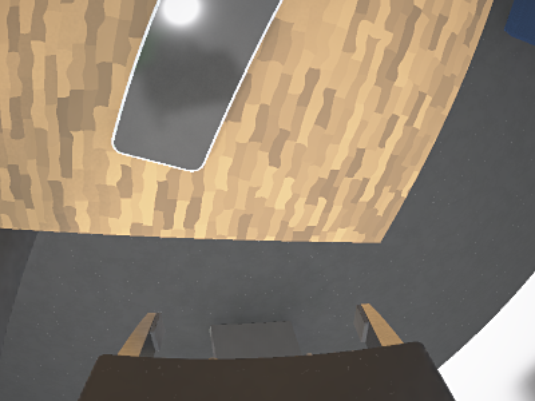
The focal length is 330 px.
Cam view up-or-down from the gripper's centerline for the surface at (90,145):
Up
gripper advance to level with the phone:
9 cm
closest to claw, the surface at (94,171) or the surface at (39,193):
The surface at (94,171)
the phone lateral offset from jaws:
Left: 4 cm
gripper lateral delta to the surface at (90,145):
Left: 13 cm
